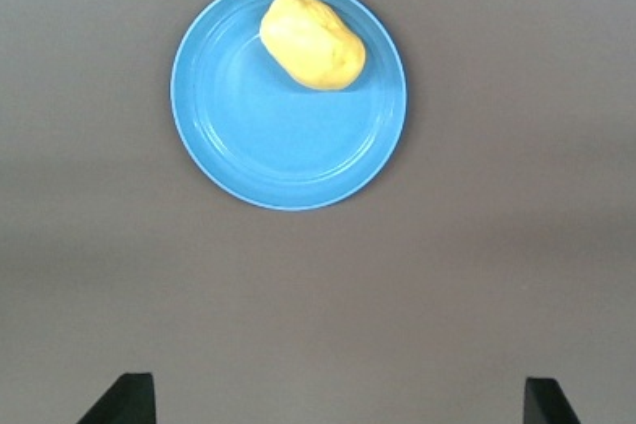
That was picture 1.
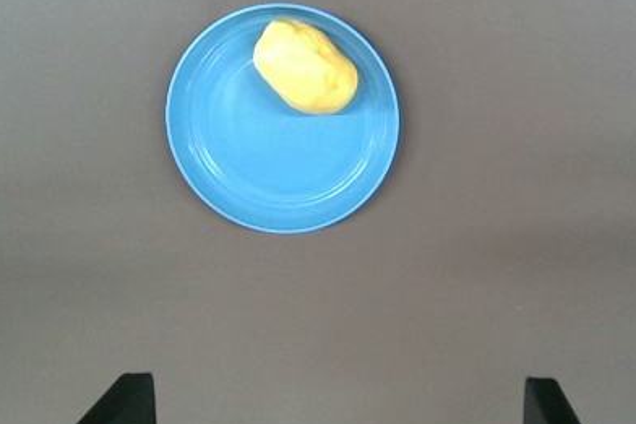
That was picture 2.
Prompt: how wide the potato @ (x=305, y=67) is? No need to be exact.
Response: 0.06 m

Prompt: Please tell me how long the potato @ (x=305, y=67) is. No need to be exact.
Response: 0.09 m

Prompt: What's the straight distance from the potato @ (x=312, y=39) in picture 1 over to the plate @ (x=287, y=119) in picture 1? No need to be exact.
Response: 0.09 m

